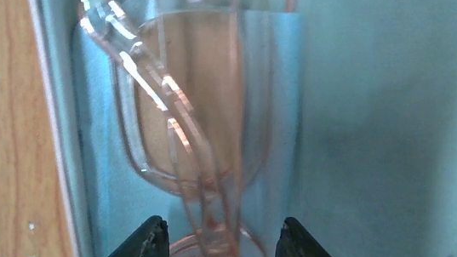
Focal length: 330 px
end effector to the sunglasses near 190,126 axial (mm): 19
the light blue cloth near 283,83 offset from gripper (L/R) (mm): right by 17
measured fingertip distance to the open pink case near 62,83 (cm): 5.9
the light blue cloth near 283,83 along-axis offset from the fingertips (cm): 2.3
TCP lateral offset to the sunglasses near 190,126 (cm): left by 1.1
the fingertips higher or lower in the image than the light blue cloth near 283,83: lower
